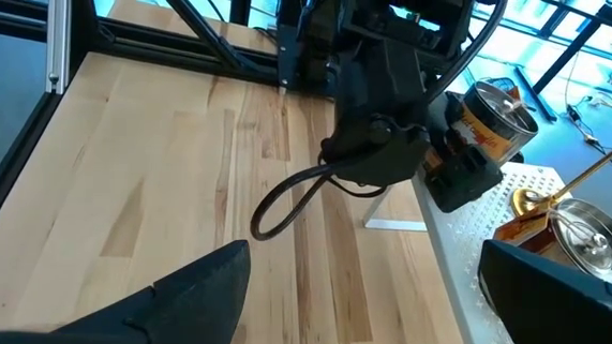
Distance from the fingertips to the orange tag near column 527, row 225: 20.2cm.
